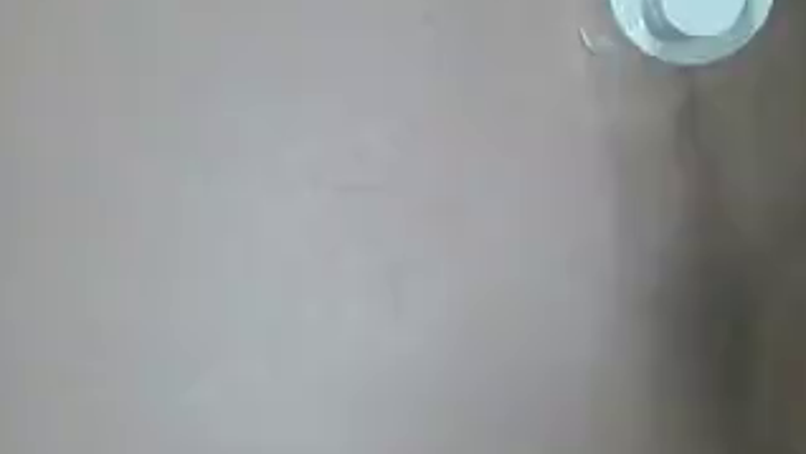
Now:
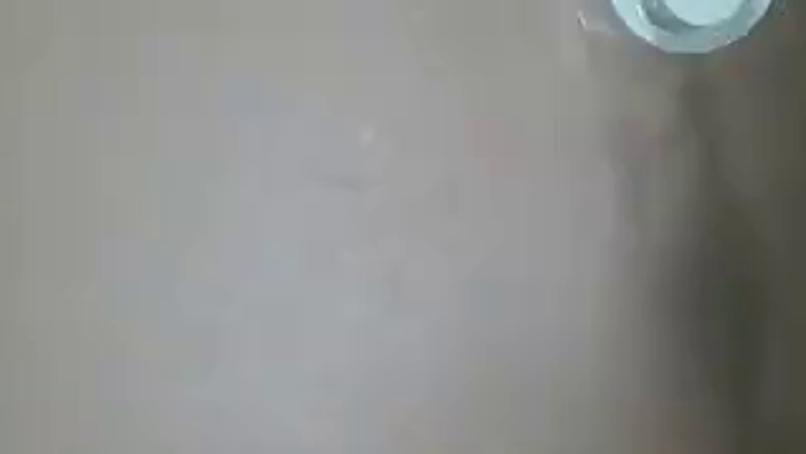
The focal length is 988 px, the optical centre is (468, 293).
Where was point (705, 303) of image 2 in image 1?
[698, 313]
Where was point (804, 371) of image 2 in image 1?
[793, 383]
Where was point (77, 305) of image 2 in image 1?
[82, 302]
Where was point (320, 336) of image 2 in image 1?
[320, 337]
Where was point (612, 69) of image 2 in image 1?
[611, 82]
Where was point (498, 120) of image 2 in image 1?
[499, 130]
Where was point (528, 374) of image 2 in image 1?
[523, 379]
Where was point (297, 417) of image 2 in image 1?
[296, 417]
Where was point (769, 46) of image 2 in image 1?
[764, 65]
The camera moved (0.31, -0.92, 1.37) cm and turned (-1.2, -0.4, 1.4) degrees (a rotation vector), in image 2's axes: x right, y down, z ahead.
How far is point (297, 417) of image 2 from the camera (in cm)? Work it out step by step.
In image 1: (296, 417)
Lens distortion: small
With the camera's turn undone = (296, 417) rotated by (1.2, 0.4, -1.4) degrees = (306, 400)
Parallax in y = 400 − 417 = -17 px
Pixels from centre = 400 − 293 = 107 px
Depth = (focal length × move down − pixels from centre × move ahead) ÷ parallax = (988 × (-0.92) − 107 × 1.37) ÷ (-17) = (-908.96 − 146.59) ÷ (-17) = -1055.55 ÷ (-17) = 62.1 cm
